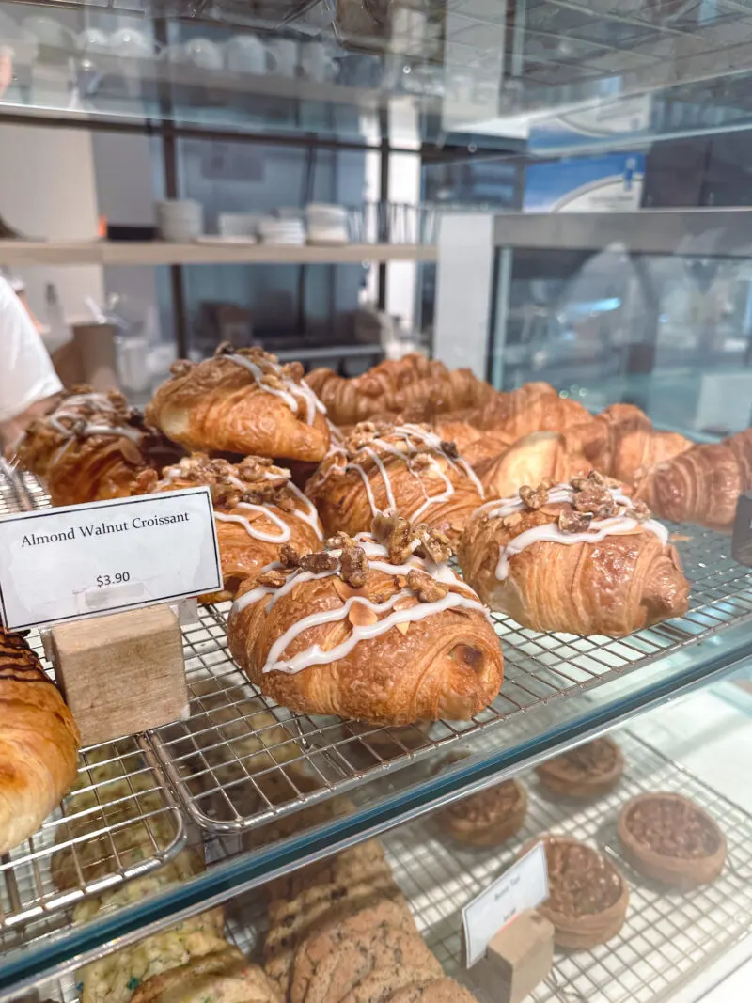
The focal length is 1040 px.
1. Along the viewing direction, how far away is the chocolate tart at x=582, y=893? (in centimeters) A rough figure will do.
66 cm.
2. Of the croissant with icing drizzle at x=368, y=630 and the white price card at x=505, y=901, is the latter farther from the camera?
Yes.
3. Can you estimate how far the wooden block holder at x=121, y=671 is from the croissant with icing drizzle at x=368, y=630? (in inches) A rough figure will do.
4 in.
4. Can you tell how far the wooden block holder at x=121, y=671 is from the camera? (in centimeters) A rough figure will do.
45 cm.
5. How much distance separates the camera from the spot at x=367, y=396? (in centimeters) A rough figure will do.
88 cm.
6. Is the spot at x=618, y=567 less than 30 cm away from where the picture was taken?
No.
